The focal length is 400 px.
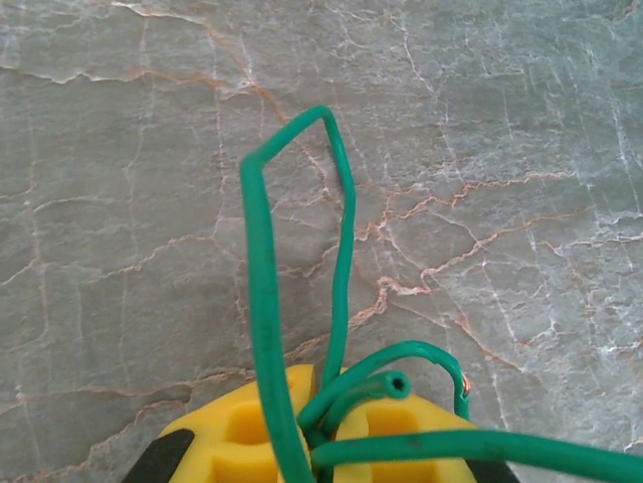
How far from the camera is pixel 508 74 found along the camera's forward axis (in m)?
0.118

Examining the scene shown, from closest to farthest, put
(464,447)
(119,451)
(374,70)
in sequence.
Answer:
(464,447) < (119,451) < (374,70)

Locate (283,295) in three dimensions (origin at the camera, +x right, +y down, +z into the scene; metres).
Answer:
(-0.008, 0.013, 0.100)

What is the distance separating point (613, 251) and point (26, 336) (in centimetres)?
15.7

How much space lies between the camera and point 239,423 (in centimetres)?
7.1

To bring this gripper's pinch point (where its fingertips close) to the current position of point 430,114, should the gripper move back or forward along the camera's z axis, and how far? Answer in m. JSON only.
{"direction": "forward", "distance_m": 0.019}

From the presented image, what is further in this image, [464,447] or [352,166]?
[352,166]

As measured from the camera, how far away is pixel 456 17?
0.118m

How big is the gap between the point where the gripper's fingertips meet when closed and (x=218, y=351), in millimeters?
26

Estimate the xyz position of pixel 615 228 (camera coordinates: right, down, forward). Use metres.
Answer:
(0.089, -0.004, 0.116)

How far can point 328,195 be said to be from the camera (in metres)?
0.105

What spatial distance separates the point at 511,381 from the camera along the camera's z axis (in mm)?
105

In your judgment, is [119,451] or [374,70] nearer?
[119,451]

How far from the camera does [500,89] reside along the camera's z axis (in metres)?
0.117

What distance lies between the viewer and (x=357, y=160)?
107mm

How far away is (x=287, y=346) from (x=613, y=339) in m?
0.093

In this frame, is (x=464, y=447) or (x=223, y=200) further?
(x=223, y=200)

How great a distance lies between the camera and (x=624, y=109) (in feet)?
0.402

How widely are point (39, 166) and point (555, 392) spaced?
146 mm

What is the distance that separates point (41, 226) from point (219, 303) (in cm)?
4.6

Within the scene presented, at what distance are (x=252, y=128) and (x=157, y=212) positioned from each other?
33 millimetres

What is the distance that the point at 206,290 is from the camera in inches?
3.83

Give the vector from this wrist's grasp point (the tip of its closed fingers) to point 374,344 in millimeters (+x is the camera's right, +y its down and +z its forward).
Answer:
(14, -9, 8)

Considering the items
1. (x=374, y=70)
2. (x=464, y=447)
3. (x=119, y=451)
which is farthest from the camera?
(x=374, y=70)

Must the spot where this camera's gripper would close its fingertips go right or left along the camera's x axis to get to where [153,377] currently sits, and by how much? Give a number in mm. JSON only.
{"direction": "left", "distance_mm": 40}

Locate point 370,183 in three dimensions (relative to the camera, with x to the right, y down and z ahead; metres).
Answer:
(0.015, -0.016, 0.107)
